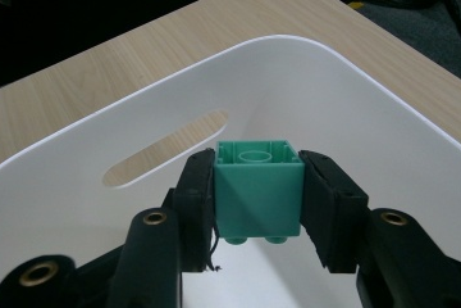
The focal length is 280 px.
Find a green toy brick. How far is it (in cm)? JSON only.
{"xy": [256, 190], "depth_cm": 9.2}
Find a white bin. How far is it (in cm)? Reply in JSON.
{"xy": [372, 116], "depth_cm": 13.4}
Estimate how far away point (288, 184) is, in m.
0.092
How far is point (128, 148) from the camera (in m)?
0.146
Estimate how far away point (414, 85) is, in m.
0.314
